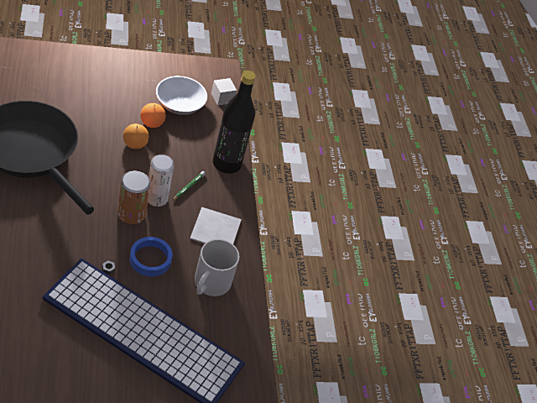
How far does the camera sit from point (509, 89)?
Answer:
Approximately 4.03 m.
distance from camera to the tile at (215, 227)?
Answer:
Approximately 2.00 m.
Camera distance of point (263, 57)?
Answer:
Approximately 3.80 m.
